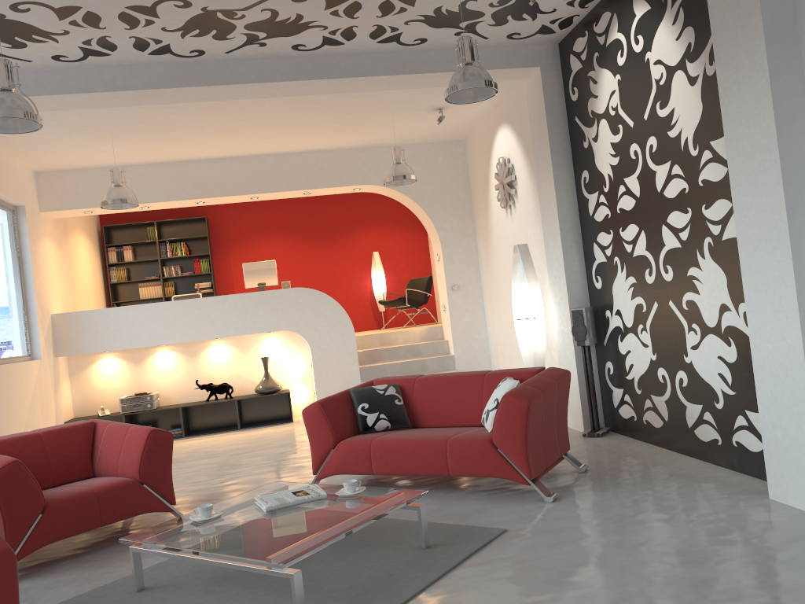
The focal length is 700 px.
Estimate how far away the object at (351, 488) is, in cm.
386.1
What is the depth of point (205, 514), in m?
3.656
